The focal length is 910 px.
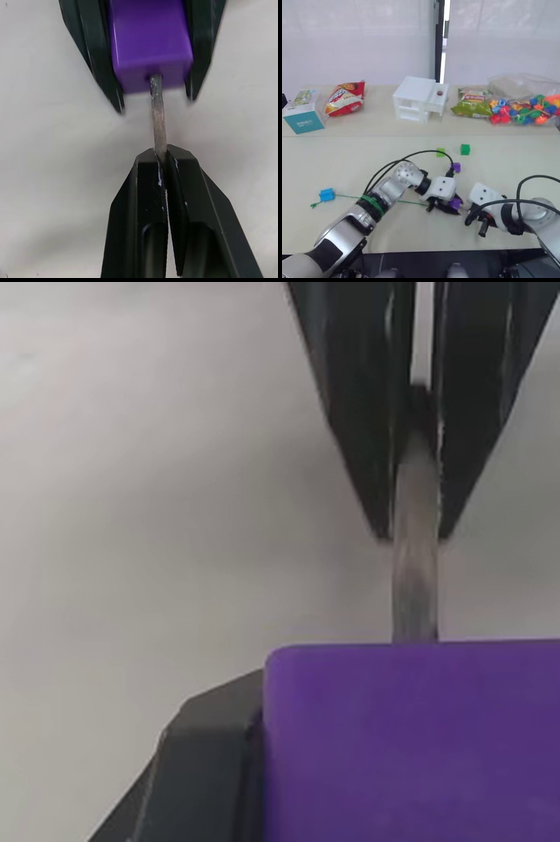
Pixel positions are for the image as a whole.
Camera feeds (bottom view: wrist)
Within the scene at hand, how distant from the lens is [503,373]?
0.319ft

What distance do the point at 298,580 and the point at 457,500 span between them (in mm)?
22

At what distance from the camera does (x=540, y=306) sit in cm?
9.6

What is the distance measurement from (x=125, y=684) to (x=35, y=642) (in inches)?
0.58

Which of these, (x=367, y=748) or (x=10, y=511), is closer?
(x=367, y=748)

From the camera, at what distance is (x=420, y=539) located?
0.103 meters

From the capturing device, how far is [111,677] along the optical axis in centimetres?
11.2

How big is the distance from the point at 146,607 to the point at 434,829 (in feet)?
0.189

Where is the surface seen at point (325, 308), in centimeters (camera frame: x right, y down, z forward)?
(0.5, -2.6, 9.5)

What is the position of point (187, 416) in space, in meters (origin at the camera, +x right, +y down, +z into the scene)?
(-0.013, -0.021, 0.134)

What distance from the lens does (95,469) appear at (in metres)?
0.133

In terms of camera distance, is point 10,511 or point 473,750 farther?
point 10,511

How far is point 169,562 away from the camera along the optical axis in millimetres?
120

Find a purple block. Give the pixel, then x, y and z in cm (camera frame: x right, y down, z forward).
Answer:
(441, 822), at (1.2, 2.0, 6.9)

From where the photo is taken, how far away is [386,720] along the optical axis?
7.4 centimetres

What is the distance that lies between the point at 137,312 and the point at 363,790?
0.338ft

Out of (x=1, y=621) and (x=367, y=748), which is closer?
(x=367, y=748)

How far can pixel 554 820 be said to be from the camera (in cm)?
6.8
